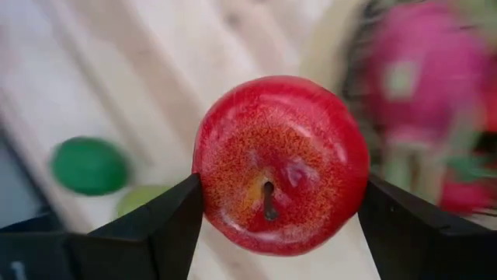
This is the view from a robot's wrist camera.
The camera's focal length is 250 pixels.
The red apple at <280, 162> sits 3.5 inches from the camera.
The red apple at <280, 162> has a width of 2.5 inches.
